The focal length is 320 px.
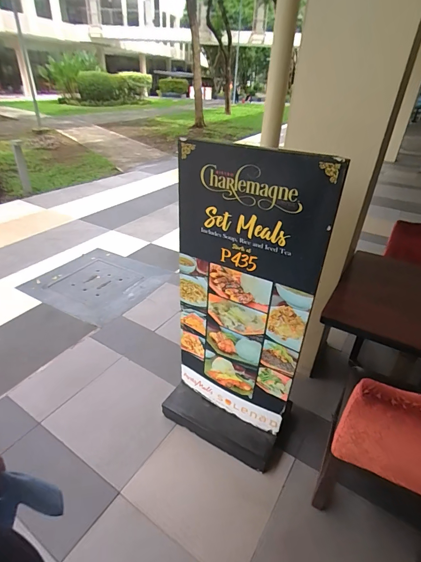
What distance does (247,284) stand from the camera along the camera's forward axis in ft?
4.287

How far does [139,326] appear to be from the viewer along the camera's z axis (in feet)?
7.998

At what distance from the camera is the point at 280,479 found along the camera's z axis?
150.2 centimetres

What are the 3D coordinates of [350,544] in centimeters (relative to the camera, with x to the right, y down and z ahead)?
(55.7, 104.4, 125.5)

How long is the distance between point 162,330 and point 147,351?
0.206 meters

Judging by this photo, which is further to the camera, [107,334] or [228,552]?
[107,334]

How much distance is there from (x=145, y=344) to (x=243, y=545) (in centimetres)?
132.9

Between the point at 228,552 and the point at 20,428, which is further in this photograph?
the point at 20,428

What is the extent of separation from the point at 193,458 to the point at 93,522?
0.499 m

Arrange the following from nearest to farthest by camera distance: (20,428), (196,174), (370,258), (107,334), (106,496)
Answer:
(196,174) → (106,496) → (20,428) → (370,258) → (107,334)

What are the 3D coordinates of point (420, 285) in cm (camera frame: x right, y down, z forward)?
(126.7, 2.4, 192.3)

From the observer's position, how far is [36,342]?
2224mm

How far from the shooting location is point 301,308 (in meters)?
1.228

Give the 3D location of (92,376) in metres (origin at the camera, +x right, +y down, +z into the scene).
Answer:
(-0.725, 0.589, 1.955)

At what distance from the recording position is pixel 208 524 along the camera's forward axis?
1.361m

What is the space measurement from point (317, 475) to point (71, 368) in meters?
1.504

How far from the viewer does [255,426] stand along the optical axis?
63.09 inches

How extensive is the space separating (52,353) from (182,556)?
1.465 meters

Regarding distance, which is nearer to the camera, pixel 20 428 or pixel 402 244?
pixel 20 428

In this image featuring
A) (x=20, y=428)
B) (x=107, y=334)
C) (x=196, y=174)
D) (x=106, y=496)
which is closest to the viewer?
(x=196, y=174)

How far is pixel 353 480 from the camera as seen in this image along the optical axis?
1.408 metres

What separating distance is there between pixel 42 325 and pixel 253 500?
1.823 m

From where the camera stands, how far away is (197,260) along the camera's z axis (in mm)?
1384
